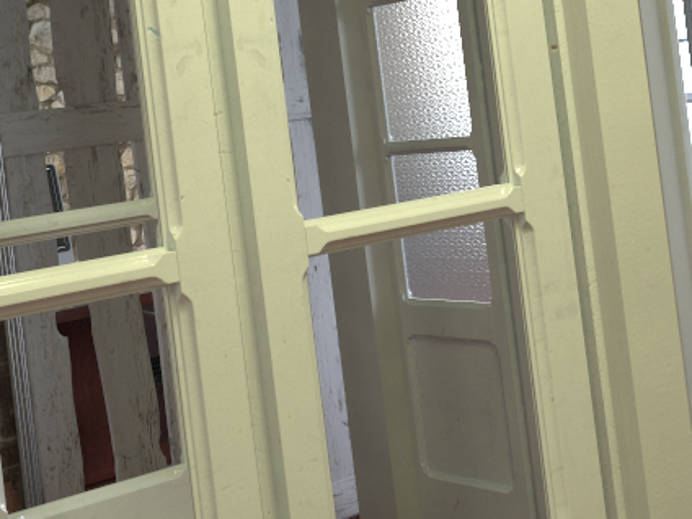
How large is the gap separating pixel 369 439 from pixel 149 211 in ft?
6.46

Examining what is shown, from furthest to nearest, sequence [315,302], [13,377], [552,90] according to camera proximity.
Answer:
[315,302]
[13,377]
[552,90]

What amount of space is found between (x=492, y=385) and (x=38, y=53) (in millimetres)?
3890

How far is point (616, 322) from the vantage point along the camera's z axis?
6.15ft

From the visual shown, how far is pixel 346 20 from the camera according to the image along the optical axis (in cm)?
411

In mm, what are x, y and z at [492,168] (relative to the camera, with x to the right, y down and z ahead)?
(387, -241, 3834)

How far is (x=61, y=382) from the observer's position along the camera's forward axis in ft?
13.3

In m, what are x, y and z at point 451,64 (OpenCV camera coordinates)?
(0.29, -0.53, 3.89)

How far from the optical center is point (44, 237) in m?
2.35

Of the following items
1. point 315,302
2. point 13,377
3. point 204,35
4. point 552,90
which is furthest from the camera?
point 315,302

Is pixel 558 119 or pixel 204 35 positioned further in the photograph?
pixel 558 119

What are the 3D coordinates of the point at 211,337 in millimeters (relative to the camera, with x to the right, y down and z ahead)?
(-141, 79, 1530)

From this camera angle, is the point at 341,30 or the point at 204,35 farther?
the point at 341,30

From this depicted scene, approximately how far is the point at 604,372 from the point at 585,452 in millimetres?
105

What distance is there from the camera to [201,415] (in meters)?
1.53

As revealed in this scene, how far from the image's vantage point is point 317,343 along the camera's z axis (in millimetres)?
4597

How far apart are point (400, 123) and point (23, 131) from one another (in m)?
1.05

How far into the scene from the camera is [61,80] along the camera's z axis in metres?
4.03

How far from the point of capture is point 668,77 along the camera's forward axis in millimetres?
3284

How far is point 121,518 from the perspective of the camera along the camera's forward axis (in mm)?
2443

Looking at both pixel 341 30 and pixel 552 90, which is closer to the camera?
pixel 552 90

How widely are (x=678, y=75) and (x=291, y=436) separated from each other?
1982mm

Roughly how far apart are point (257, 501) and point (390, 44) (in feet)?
8.71
